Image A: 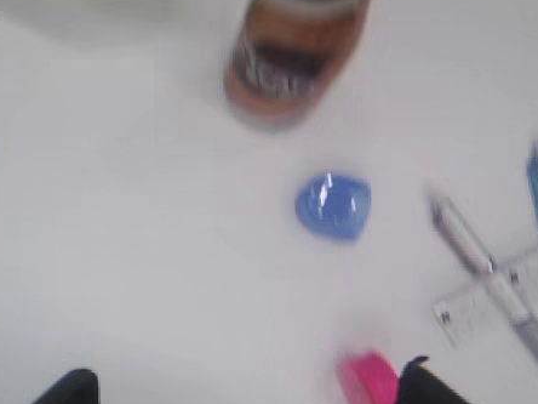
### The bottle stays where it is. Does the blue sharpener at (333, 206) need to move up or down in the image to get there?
up

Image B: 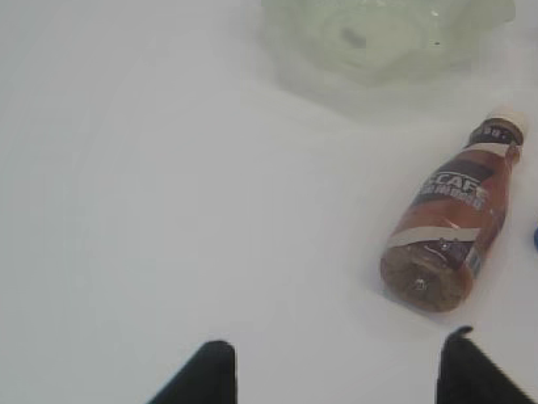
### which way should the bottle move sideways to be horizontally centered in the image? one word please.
left

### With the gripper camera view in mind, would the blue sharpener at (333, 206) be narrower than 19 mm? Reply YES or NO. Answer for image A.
NO.

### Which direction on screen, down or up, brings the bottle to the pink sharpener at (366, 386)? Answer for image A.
down

